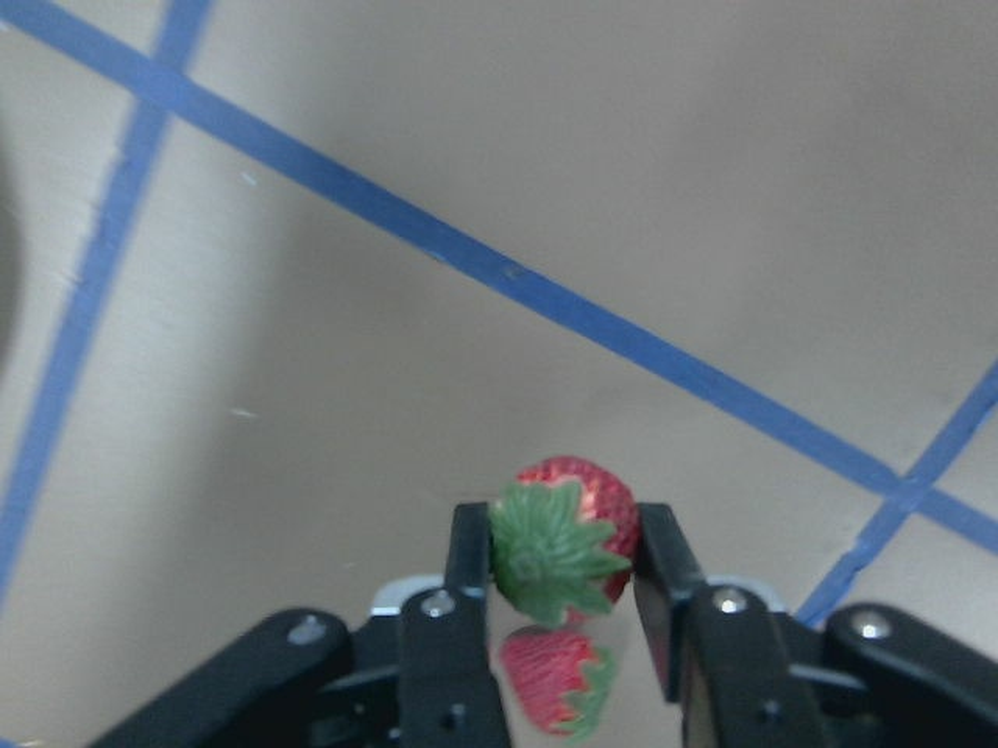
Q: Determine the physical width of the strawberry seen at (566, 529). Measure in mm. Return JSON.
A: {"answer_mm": 28}
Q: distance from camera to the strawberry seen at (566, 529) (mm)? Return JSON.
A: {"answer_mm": 139}
